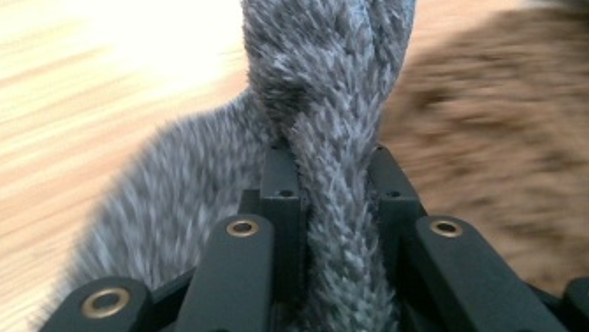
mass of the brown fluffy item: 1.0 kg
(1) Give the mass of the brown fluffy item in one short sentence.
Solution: The brown fluffy item has a mass of 1.0 kg.
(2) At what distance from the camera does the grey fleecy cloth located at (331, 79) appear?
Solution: The grey fleecy cloth located at (331, 79) sits about 9.4 cm away.
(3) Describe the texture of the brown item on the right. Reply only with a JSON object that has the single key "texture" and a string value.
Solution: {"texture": "fluffy"}
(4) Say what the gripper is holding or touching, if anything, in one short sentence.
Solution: The gripper is holding a grey, fuzzy piece of fabric.
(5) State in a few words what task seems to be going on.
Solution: Picking up or handling soft fabric
